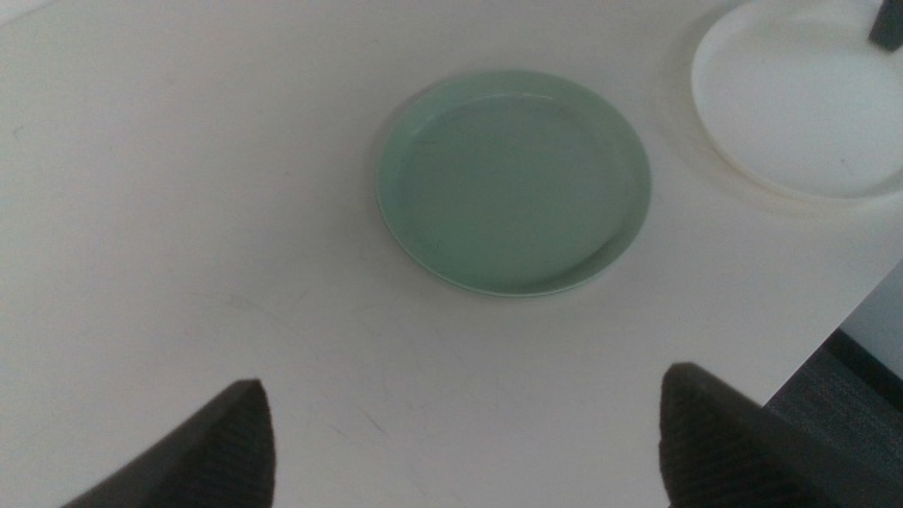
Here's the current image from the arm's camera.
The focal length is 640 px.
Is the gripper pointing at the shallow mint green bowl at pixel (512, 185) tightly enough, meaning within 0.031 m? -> no
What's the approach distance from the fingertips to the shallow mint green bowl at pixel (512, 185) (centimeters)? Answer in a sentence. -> Counting only the direction the gripper points, the shallow mint green bowl at pixel (512, 185) is ahead of the jaw tips by 34.6 cm.
